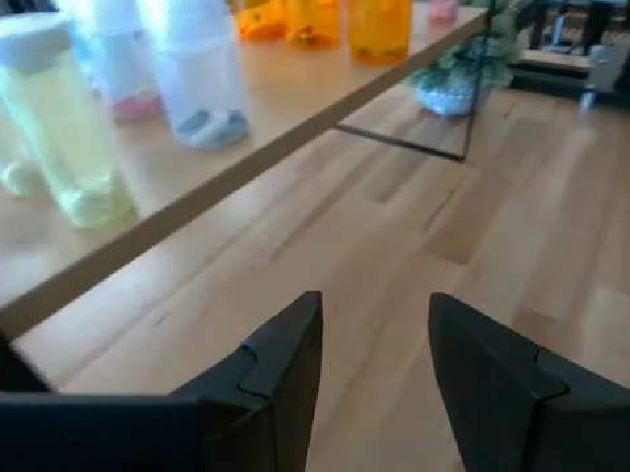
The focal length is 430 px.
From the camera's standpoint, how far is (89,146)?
0.141 meters

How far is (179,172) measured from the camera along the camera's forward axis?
0.178 metres

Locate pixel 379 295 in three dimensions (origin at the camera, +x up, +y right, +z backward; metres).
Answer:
(-0.044, 0.048, -0.309)

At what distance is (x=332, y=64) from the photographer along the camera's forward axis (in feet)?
0.883

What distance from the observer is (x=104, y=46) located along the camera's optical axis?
209mm

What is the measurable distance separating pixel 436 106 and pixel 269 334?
19.65 inches

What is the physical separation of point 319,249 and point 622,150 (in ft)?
1.167

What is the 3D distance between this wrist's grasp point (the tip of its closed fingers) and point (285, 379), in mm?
50

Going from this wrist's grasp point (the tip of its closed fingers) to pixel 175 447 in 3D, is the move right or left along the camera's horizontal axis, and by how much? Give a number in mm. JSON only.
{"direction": "left", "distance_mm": 29}

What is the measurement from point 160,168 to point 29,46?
70 mm

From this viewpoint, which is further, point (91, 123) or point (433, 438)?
point (433, 438)

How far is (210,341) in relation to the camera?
292mm

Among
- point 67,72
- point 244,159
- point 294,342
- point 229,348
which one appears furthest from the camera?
point 229,348

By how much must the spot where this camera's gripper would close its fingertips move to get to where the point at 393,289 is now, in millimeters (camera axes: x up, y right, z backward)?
(-19, 41, -204)

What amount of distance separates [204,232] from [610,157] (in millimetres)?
421

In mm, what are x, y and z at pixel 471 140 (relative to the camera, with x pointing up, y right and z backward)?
(109, 180, -475)

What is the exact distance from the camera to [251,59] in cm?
28.5

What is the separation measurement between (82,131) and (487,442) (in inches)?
5.49

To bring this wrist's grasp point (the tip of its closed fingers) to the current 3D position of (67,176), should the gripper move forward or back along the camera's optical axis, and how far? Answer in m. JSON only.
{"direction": "forward", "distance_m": 0.033}

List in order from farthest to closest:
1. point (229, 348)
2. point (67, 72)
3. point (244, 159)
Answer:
point (229, 348) > point (244, 159) > point (67, 72)

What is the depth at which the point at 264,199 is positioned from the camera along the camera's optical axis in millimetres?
417

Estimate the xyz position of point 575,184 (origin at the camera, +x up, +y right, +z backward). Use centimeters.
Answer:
(5.1, 25.3, -39.5)

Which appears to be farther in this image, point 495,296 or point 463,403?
point 495,296

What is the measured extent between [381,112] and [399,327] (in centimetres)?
35.0

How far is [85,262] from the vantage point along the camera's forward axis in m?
0.140

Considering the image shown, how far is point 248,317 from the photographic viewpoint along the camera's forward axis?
30.4 cm

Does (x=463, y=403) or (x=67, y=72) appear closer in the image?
(x=463, y=403)
